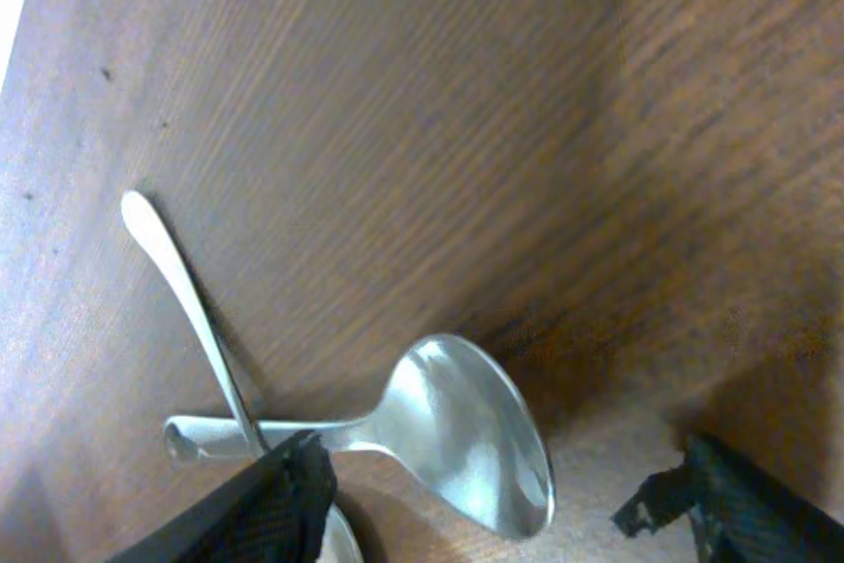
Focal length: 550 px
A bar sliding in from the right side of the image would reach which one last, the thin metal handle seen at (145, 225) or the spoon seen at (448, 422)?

the thin metal handle

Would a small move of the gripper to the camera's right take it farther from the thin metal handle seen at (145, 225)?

yes

